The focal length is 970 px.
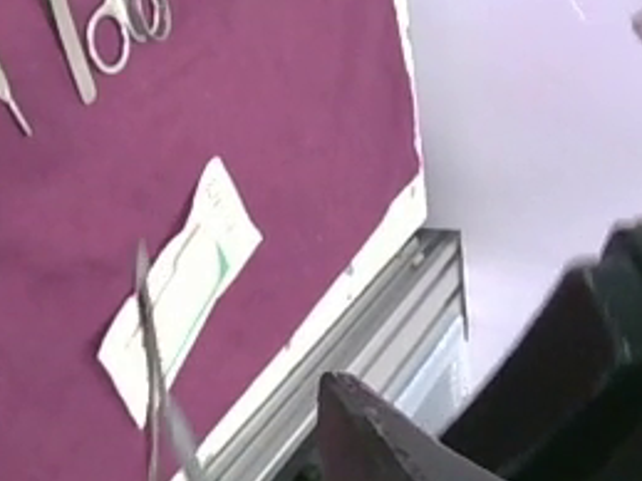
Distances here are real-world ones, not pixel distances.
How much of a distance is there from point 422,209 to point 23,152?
43.0cm

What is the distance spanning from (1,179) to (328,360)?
31.3cm

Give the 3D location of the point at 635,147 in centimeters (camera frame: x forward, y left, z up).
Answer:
(69.4, -21.2, 6.4)

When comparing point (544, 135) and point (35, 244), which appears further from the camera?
point (544, 135)

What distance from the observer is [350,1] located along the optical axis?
0.60 metres

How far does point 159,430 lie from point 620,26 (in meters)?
0.41

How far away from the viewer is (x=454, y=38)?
712 mm

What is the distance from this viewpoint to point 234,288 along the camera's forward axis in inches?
19.85

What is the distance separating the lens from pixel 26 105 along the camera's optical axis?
358 mm

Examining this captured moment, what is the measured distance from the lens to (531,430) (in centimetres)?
16.7

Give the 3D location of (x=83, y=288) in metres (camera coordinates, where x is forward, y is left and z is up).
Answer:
(0.398, 0.100, -0.020)

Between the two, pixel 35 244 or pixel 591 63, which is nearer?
pixel 35 244

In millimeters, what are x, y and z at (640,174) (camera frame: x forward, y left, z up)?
(703, -218, 46)

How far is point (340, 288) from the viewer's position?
0.63 metres

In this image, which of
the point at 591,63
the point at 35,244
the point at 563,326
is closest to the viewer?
the point at 563,326

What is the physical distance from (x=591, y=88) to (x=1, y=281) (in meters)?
0.47

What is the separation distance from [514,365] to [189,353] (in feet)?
1.03

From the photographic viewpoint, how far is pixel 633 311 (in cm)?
15.9

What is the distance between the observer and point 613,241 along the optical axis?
170 millimetres

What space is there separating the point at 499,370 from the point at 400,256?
541mm

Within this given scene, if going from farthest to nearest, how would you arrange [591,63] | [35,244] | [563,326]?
[591,63]
[35,244]
[563,326]

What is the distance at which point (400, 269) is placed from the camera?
0.72 meters
